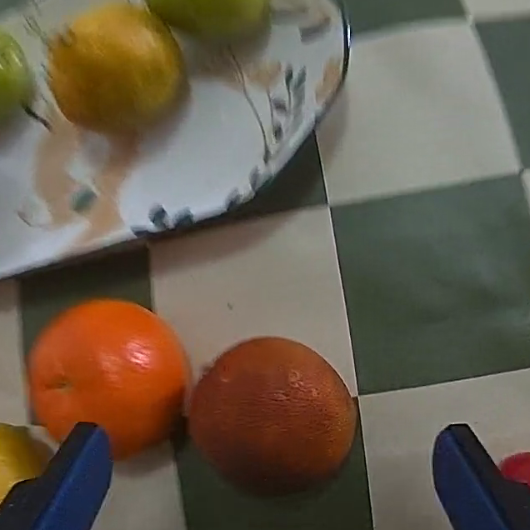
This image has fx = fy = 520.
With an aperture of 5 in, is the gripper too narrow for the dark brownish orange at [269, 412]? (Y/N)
N
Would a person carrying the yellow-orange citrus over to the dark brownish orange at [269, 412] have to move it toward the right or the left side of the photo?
Right
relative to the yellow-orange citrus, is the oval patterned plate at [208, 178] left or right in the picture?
Right
